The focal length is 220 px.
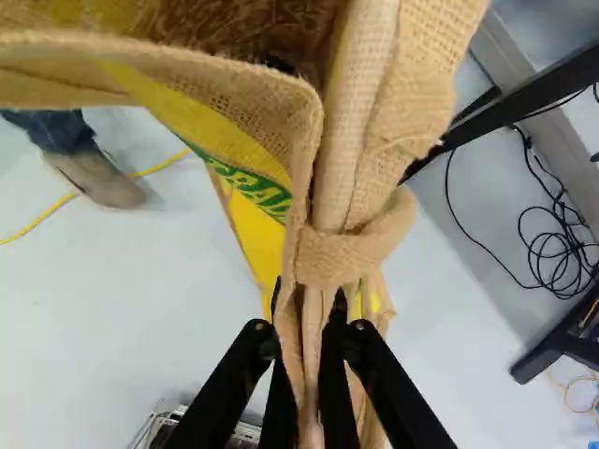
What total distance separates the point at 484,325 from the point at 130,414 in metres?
1.233

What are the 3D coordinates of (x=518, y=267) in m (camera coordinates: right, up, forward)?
(0.780, -0.124, 0.817)

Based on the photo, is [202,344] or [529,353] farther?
[529,353]

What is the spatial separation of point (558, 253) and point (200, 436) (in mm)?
1245

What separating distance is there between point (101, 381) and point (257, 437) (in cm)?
51.6

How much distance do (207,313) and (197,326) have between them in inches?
1.96

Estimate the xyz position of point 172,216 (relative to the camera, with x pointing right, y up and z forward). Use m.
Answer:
(-0.419, 0.053, 0.690)

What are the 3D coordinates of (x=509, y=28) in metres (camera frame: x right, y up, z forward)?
(0.620, 0.632, 0.654)

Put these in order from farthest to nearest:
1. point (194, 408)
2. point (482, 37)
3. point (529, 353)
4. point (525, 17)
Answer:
point (529, 353) > point (482, 37) > point (525, 17) > point (194, 408)

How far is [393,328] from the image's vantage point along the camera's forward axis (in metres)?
0.771

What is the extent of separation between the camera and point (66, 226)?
0.658 metres

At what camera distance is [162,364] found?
0.694 m

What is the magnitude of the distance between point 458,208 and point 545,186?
36.9cm

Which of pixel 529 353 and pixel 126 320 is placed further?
pixel 529 353

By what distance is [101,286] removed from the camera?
0.672 m

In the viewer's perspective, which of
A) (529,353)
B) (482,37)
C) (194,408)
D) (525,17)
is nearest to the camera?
(194,408)

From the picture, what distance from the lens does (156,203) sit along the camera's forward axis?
26.94 inches

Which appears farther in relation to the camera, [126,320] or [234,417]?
[126,320]

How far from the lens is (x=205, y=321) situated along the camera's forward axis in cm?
70.6

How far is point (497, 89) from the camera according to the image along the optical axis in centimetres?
78.0

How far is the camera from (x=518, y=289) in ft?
2.687

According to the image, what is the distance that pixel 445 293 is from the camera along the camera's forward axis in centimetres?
79.1

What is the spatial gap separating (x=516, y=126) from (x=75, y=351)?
1668mm
